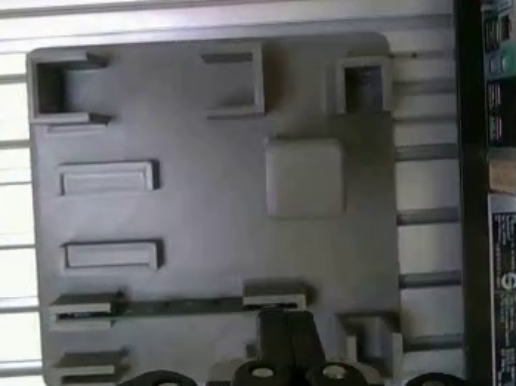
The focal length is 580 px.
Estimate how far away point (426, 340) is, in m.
0.36
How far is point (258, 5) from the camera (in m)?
0.35
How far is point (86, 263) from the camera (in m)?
0.34
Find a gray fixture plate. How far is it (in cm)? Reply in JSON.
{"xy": [185, 127], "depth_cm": 34.6}
